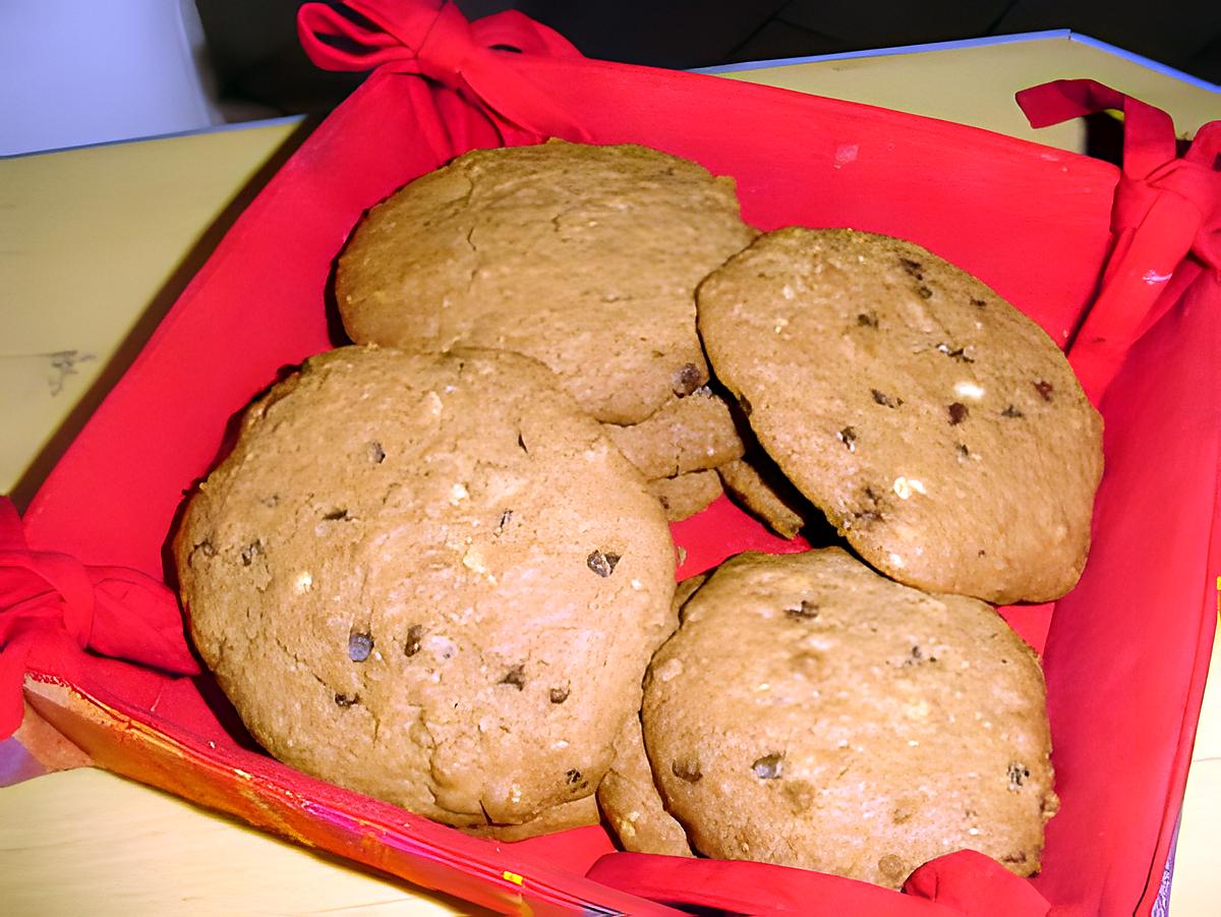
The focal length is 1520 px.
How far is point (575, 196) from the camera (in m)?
0.326
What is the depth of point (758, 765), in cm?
28.5
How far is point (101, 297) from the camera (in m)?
0.384
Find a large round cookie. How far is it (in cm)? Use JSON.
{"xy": [431, 581], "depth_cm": 28.7}
